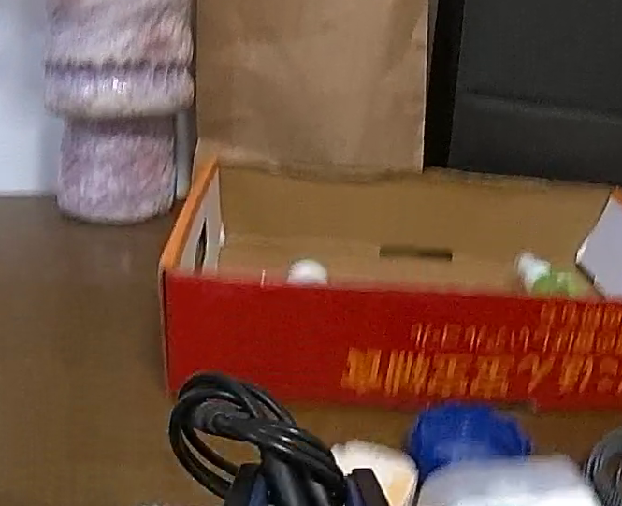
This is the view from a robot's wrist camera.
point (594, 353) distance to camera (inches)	13.2
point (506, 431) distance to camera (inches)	11.8
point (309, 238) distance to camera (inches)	21.6
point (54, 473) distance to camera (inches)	11.0
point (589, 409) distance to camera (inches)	13.8
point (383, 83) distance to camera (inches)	23.5
